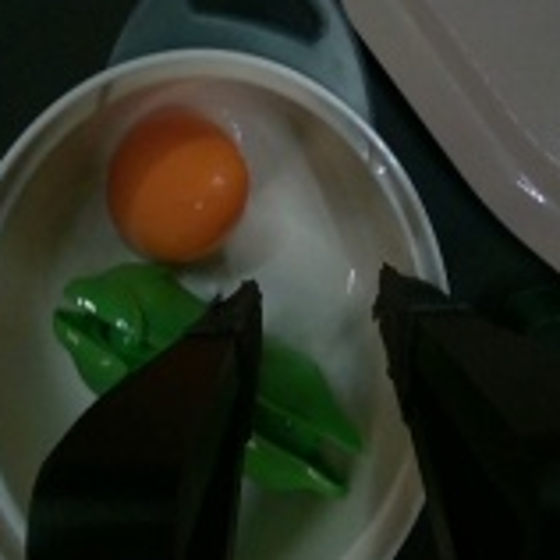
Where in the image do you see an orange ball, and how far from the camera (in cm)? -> (178, 186), 15 cm
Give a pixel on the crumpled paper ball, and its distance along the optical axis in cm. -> crumpled paper ball not found
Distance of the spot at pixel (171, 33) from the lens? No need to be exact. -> 17 cm
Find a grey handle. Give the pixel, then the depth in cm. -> (249, 1), 16 cm
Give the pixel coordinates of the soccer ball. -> soccer ball not found
